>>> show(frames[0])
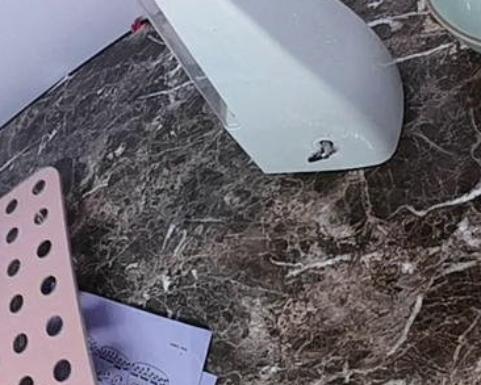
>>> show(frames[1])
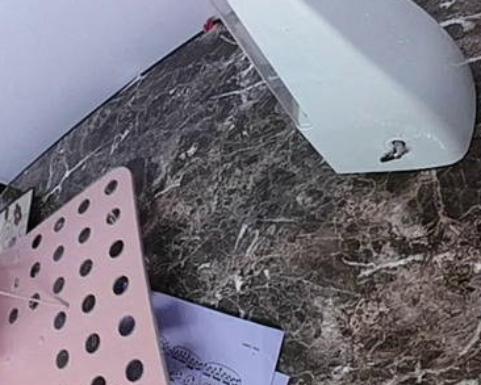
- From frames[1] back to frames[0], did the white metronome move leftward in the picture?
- yes
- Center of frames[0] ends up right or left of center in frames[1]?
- right
